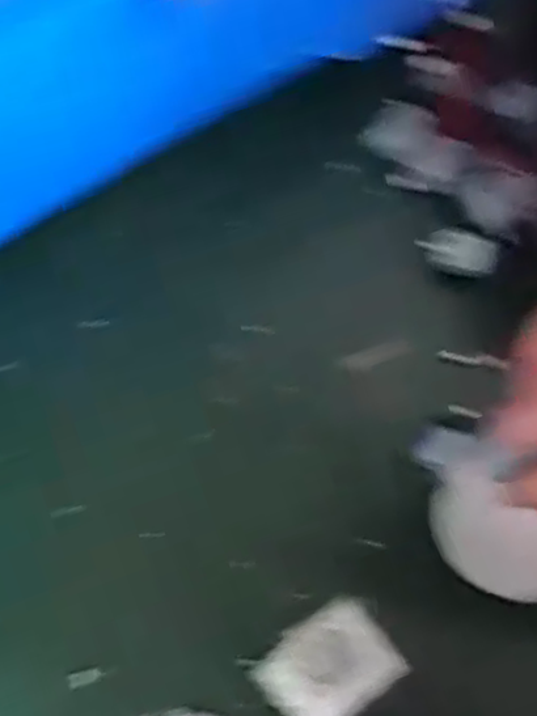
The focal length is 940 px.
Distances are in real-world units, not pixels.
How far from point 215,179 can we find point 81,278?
0.081 m

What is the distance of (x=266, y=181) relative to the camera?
17.39 inches

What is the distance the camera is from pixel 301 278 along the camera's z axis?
442mm

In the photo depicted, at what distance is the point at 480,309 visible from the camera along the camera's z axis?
412mm

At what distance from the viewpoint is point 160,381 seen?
1.536ft

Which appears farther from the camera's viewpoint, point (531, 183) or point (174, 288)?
point (174, 288)

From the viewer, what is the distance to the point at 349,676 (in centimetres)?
36.6

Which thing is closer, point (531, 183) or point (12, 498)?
point (531, 183)

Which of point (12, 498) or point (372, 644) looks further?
point (12, 498)

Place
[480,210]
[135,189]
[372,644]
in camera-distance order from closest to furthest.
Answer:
[372,644] < [480,210] < [135,189]

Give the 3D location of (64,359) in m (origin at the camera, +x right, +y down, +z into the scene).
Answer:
(-0.101, 0.001, 0.466)

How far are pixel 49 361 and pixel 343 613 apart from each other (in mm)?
195

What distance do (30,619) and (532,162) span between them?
1.045 ft

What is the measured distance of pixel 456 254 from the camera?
40.3 centimetres

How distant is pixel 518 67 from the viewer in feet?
1.381

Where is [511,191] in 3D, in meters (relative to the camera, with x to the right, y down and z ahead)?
(0.105, -0.072, 0.413)

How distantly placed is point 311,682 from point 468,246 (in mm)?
191

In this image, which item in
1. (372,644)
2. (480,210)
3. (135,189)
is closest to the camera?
(372,644)

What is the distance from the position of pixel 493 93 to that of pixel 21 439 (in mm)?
275

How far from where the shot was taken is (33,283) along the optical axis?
0.461m

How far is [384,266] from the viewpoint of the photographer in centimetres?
42.7

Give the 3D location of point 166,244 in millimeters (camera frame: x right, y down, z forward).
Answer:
(-48, -54, 455)

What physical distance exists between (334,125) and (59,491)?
22.1 centimetres
